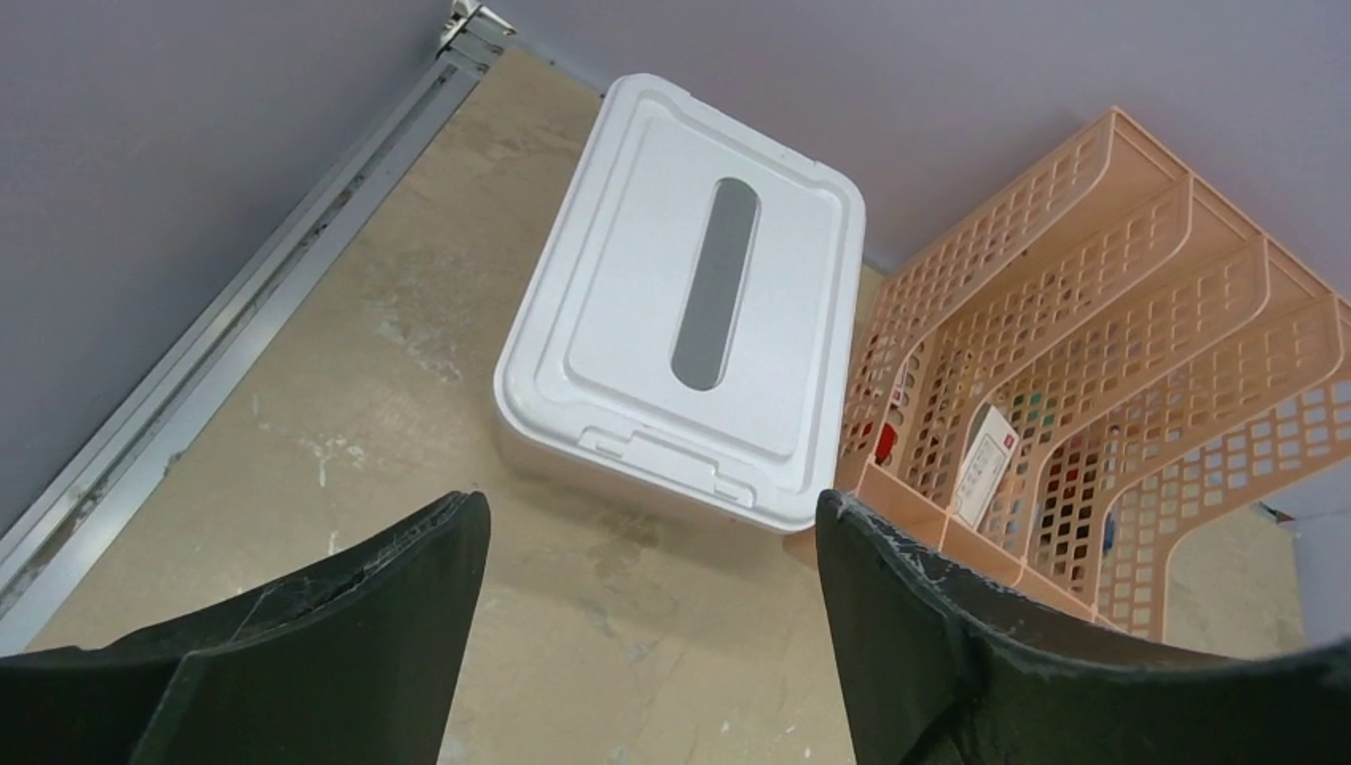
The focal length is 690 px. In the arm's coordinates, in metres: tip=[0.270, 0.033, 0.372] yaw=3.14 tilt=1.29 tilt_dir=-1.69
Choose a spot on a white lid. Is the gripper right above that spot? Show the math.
White lid: pixel (682, 394)
Where the gripper would land: (457, 642)
Gap right in the image ≈ 0.093 m
Gap up in the image ≈ 0.128 m
Image right, in the arm's axes = (cos(yaw), sin(yaw)) = (cos(3.14), sin(3.14)) = (-1.000, 0.002)
Image up, in the arm's axes = (-sin(yaw), cos(yaw)) = (-0.002, -1.000)
Move = gap right × image right + gap up × image up = 0.093 × (-1.000, 0.002) + 0.128 × (-0.002, -1.000) = (-0.093, -0.128) m
New position = tip + move = (0.270, 0.033) + (-0.093, -0.128) = (0.177, -0.095) m
Length of the move = √((-0.093)² + (-0.128)²) = 0.158 m
Lined up (within 0.02 m)? 0.158 ≥ 0.02, so no
